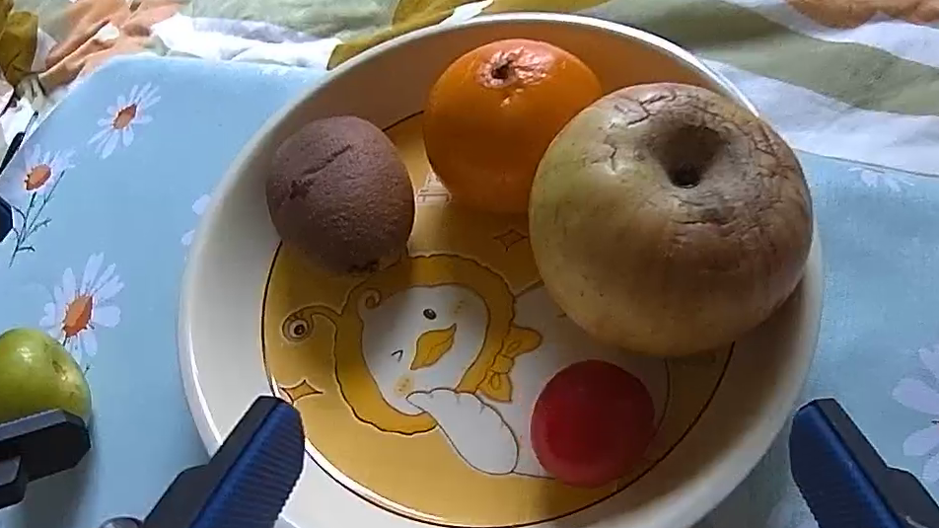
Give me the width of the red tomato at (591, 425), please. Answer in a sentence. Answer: From the image, the width of the red tomato at (591, 425) is estimated at 3.0 cm.
